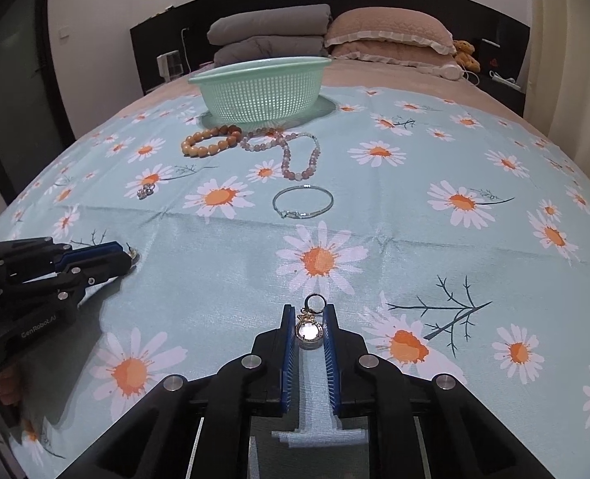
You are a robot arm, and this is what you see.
Input: Note to self: check how much farther pixel x=343, y=188 is from the camera than pixel x=139, y=304. Answer in cm. Return JSON.
Output: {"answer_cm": 6.2}
Input: how far away is pixel x=481, y=139 from the camera in this shot
Answer in cm. Return JSON.
Output: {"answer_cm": 27.9}
Input: How far is pixel x=204, y=261 from where the picture was taken, in cm? Return JSON.
Output: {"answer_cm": 15.8}
